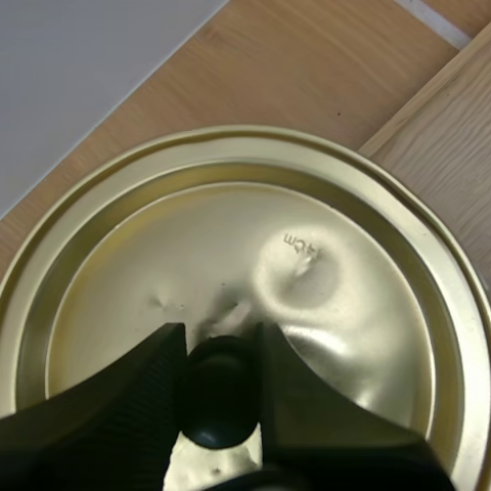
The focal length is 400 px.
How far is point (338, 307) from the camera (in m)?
0.136
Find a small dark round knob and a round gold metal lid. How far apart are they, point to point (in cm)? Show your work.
Small dark round knob: at (218, 398), depth ~ 11.0 cm
Round gold metal lid: at (220, 230), depth ~ 13.8 cm
Gap in the image plane ~ 4.7 cm
Depth gap = 13.8 - 11.0 = 2.8 cm
Straight-line distance = sqrt(gap in the image plane**2 + depth gap**2) = sqrt(4.7**2 + 2.8**2) = 5.5 cm
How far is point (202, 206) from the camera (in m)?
0.138
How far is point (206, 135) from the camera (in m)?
0.133
